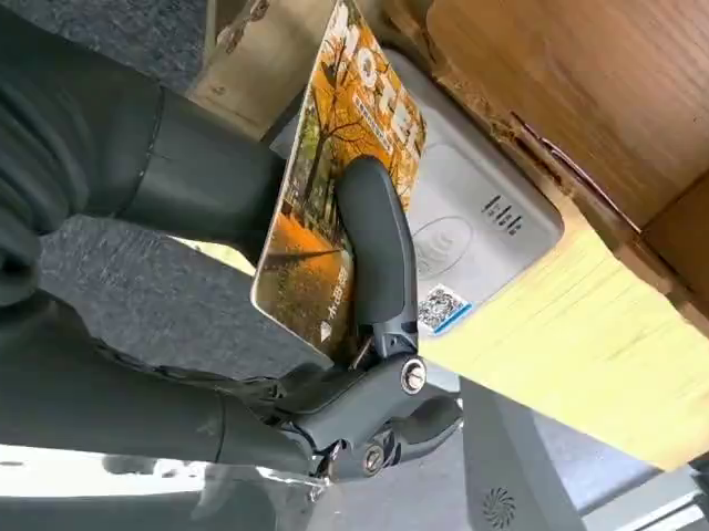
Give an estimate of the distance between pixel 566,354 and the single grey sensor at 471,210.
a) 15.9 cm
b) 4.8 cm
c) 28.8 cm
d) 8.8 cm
a) 15.9 cm
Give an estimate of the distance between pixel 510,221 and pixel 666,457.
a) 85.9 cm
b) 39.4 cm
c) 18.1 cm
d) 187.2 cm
b) 39.4 cm
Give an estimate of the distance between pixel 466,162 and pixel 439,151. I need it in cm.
1.3 cm
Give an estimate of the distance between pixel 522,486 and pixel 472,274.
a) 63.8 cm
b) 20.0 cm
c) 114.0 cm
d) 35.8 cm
c) 114.0 cm
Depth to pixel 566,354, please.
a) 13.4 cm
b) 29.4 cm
b) 29.4 cm
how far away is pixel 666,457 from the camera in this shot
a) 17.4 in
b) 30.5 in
a) 17.4 in
